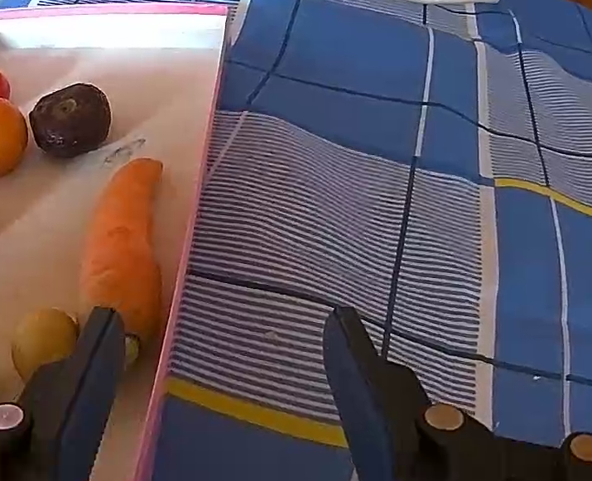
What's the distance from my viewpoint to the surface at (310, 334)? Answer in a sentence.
The surface at (310, 334) is at a depth of 18.5cm.
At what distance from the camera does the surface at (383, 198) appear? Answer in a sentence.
From the viewpoint of this photo, the surface at (383, 198) is 24.0cm away.
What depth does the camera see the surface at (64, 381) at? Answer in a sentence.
The surface at (64, 381) appears at a camera distance of 8.3cm.
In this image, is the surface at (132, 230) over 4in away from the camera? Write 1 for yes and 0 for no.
1
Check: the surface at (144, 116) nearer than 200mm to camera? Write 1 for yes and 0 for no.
0
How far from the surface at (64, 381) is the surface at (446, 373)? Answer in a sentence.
The actual distance between the surface at (446, 373) and the surface at (64, 381) is close to 13.8cm.
